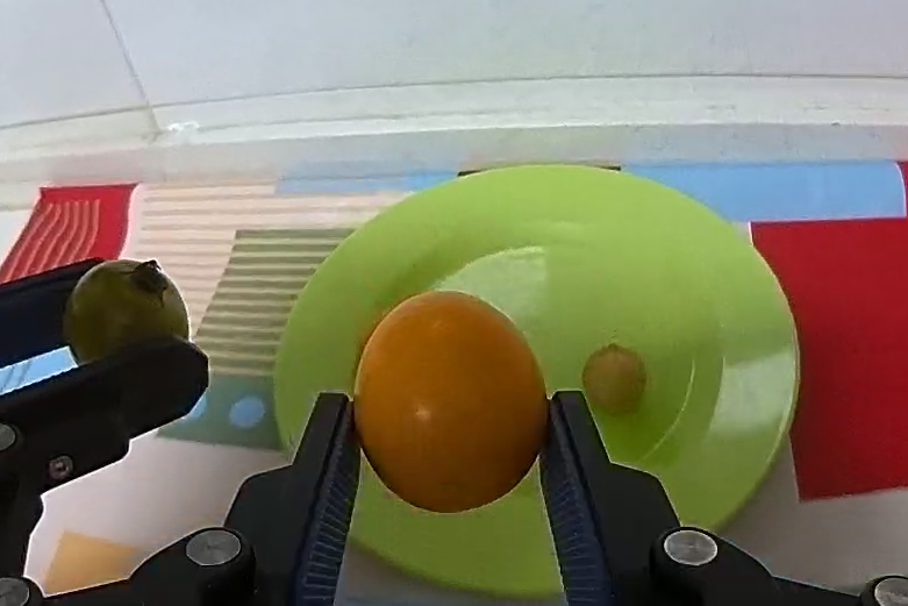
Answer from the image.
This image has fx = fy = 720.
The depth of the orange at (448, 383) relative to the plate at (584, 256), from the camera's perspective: closer.
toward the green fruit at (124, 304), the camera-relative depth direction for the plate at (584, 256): closer
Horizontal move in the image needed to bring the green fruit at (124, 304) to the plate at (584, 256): right.
